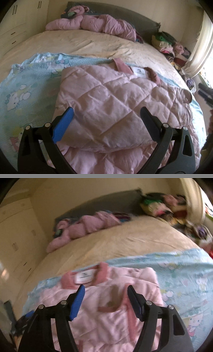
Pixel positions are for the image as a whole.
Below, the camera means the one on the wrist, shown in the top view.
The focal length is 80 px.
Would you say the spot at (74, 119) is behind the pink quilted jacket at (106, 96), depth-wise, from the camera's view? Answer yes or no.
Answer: no
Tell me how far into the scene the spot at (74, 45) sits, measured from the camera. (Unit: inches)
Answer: about 18.2 in
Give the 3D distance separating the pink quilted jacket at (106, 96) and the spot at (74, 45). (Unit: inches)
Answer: about 18.3 in
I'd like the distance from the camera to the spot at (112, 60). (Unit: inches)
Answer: about 12.2 in
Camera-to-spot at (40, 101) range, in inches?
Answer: about 6.5 in
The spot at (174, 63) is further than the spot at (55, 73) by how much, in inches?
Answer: about 36.1 in
